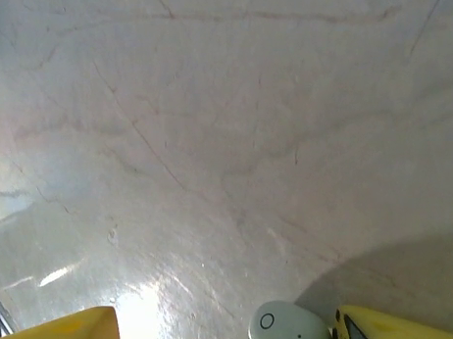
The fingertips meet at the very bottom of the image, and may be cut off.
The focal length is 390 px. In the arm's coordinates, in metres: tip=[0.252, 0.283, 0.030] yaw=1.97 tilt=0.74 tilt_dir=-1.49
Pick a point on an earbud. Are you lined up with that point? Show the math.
Earbud: pixel (292, 335)
Going straight down, the gripper lands at: (258, 302)
Gap right in the picture ≈ 0.012 m
Gap up in the picture ≈ -0.003 m
Picture right, in the arm's axes = (cos(yaw), sin(yaw)) = (cos(1.97), sin(1.97)) = (-0.389, 0.921)
Picture up, in the arm's axes = (-sin(yaw), cos(yaw)) = (-0.921, -0.389)
Move = gap right * picture right + gap up * picture up = 0.012 * (-0.389, 0.921) + (-0.003) * (-0.921, -0.389) = (-0.002, 0.012) m
Goal = tip + move = (0.252, 0.283) + (-0.002, 0.012) = (0.250, 0.295) m
Length of the move = sqrt((-0.002)^2 + 0.012^2) = 0.012 m
Lined up (within 0.02 m)? 0.012 < 0.02, so yes
